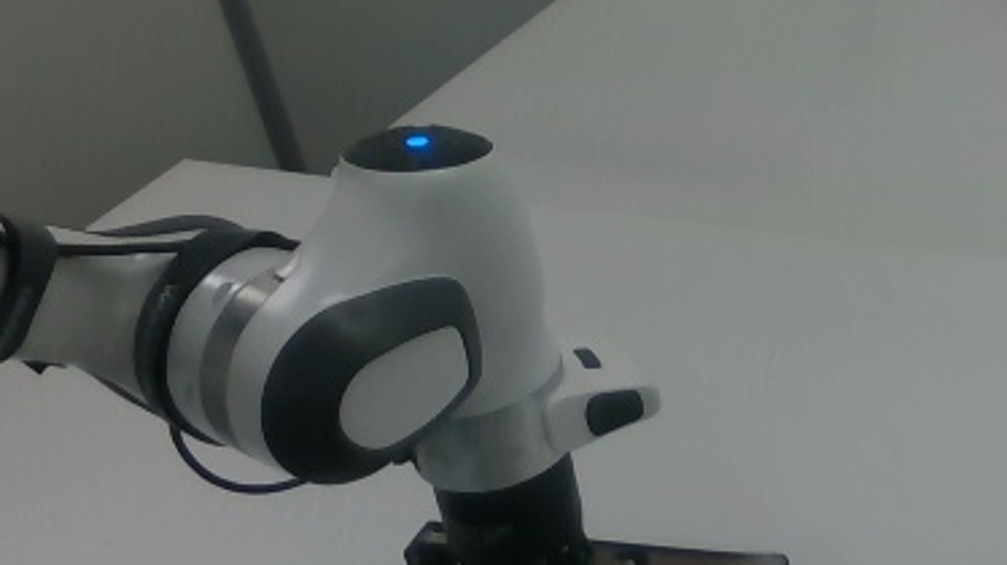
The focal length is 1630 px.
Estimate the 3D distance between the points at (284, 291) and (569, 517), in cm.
21.8
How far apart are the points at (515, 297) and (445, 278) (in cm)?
4.4
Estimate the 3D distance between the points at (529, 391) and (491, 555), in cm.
10.2
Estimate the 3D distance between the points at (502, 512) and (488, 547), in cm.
2.5
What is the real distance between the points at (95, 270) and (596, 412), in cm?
25.0
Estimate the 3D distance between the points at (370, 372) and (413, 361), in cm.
2.2
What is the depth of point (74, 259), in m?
0.730
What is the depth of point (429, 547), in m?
0.915
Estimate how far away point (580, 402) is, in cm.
82.7
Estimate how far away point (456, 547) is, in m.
0.862
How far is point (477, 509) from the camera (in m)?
0.835
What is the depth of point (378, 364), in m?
0.713
